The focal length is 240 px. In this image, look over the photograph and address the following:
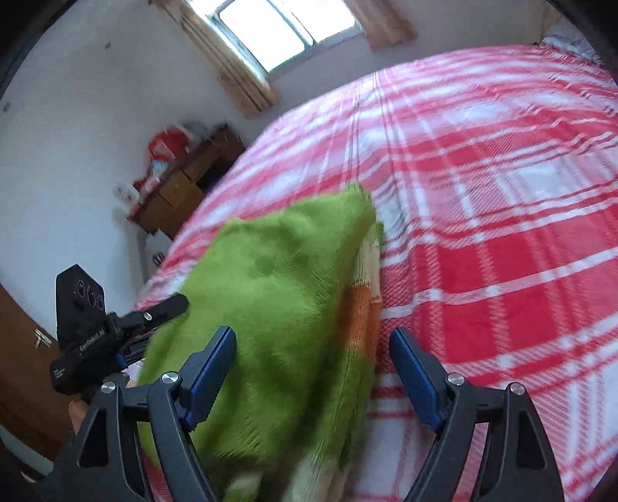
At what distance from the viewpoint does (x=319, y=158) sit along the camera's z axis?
1.076 feet

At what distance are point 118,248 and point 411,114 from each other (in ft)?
6.573

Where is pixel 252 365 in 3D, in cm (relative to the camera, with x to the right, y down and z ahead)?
(-3.0, 5.0, 10.8)

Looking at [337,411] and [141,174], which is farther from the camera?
[141,174]

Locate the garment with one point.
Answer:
(270,309)

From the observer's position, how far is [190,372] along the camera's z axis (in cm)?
7.6

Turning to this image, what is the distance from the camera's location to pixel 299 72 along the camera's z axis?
4.622ft

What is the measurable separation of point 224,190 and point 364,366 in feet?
1.835

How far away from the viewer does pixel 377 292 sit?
0.435 feet

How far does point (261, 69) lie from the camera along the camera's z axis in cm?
143.4

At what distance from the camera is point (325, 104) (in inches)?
26.96

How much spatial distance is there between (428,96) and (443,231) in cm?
33.3

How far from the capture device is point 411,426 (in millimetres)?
82

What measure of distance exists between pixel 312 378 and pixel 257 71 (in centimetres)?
212.1

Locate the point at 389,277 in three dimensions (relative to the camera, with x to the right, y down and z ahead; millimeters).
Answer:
(49, 8, 143)

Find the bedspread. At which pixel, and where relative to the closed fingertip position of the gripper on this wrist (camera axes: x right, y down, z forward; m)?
(482, 231), offset (0.103, -0.056, -0.013)

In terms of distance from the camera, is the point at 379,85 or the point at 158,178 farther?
the point at 158,178

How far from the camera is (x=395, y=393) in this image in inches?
3.90

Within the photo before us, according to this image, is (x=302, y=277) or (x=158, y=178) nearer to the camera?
(x=302, y=277)
